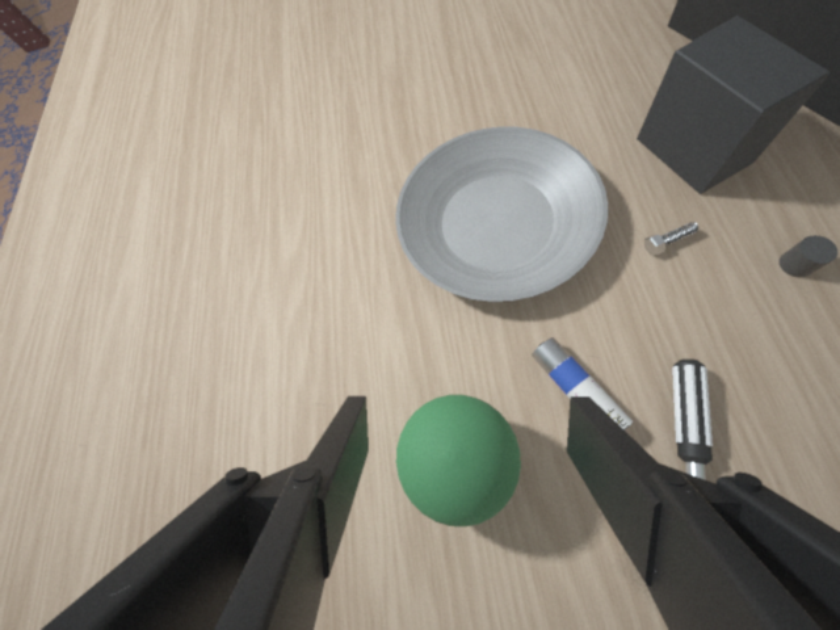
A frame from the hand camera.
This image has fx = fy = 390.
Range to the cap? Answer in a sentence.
I'd say 0.235 metres.
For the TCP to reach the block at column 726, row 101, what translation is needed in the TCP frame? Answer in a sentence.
Go 0.158 metres right, 0.138 metres up and 0.135 metres forward.
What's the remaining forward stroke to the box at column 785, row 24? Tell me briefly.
Estimated 0.198 metres.
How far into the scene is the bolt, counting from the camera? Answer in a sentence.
It's 0.264 metres away.
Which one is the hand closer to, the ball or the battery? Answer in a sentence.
I'd say the ball.
